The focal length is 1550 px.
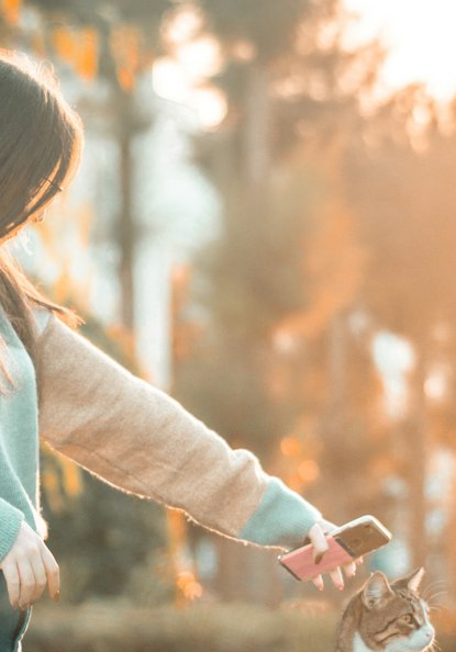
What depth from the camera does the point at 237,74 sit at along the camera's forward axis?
2608cm

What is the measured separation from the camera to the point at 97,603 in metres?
11.4

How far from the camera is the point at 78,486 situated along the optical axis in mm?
8191

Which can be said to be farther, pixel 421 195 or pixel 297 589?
pixel 421 195

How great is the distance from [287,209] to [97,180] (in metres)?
3.34

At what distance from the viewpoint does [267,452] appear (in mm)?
22866

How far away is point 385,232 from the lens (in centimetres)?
2604

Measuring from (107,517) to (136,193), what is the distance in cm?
1365

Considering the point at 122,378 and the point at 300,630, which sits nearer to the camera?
the point at 122,378

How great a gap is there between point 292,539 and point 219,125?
24.3 metres

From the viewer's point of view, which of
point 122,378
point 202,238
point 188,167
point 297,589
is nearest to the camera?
point 122,378

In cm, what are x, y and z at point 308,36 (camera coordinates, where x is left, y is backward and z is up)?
(-132, -2618, 476)

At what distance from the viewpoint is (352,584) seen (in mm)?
10750

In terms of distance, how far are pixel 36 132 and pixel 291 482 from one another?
20.6 m

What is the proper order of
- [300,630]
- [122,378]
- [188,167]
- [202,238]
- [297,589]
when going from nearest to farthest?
[122,378], [300,630], [297,589], [202,238], [188,167]

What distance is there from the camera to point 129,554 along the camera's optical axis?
479 inches

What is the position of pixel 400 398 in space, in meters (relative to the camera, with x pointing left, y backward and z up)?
(-3.29, -29.62, -1.40)

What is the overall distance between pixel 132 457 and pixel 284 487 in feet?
1.19

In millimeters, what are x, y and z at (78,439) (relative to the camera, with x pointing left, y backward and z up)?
(315, -3248, -239)

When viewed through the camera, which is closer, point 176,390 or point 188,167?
point 176,390

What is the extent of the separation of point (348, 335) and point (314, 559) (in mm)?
26838

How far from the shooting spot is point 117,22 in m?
9.79

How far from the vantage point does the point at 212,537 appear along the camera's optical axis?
24.7 m
